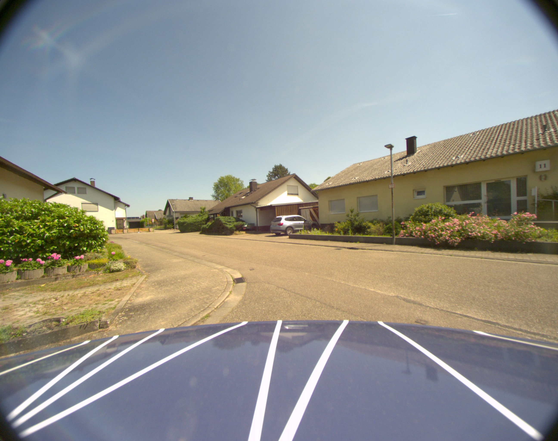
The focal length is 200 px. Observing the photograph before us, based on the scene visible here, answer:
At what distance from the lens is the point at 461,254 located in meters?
7.18

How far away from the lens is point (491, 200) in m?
10.1

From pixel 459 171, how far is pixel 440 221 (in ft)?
14.4

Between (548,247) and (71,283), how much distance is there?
14.3 metres

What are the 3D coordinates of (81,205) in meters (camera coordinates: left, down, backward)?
(33.08, -2.76, -32.55)

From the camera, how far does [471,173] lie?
33.8 feet

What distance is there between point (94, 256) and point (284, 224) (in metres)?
11.7

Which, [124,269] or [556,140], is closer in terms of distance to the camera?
[124,269]

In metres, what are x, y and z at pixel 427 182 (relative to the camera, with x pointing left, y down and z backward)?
(-8.89, -2.44, -11.81)

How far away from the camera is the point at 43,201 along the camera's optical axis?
1352 cm

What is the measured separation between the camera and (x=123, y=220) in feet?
131

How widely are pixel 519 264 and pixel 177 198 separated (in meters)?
52.7

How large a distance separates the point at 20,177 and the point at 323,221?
1926cm

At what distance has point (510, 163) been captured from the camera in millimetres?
9245

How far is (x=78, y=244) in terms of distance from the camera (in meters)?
6.87

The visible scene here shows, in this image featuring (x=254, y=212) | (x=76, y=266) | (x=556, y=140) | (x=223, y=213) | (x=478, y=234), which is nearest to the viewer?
(x=76, y=266)

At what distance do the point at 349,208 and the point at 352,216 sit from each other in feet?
10.7

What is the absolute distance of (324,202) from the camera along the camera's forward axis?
1802cm

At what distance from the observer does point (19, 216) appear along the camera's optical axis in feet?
16.8

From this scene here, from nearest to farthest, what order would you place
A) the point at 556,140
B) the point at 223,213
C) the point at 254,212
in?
1. the point at 556,140
2. the point at 254,212
3. the point at 223,213

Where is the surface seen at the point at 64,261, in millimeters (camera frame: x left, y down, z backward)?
(6285, 1139, -5713)

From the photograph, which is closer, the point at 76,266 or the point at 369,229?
the point at 76,266

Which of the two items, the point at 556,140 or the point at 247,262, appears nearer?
the point at 247,262
